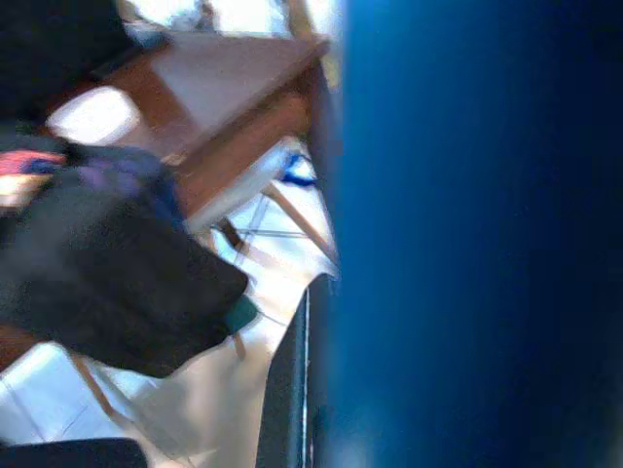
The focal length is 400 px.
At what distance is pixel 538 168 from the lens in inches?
2.90

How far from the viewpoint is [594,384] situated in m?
0.06

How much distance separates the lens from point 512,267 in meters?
0.07

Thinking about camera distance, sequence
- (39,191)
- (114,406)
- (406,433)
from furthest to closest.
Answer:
(114,406) > (39,191) > (406,433)

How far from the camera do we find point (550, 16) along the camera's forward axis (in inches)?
2.68

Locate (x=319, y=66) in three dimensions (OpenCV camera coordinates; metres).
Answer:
(0.004, -0.198, 0.474)

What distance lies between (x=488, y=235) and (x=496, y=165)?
0.01 metres

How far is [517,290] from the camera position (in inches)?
2.73

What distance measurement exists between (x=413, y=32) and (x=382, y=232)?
0.04 m

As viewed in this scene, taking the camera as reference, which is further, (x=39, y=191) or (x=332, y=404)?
(x=39, y=191)

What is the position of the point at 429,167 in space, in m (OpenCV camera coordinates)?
(0.022, -0.013, 0.076)

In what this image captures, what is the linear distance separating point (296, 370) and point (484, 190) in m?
0.05

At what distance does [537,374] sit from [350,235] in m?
0.04

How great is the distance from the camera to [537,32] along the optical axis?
0.224 feet

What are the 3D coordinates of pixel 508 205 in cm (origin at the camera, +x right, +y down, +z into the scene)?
(3.6, -0.5, 7.5)

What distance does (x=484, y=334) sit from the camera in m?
0.07

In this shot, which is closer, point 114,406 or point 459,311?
point 459,311

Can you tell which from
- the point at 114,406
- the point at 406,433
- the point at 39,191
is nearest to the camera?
the point at 406,433

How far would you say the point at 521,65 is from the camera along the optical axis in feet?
0.23

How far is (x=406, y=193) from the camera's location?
0.08 metres

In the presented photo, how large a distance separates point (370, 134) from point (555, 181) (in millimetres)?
35

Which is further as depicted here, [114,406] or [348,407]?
[114,406]
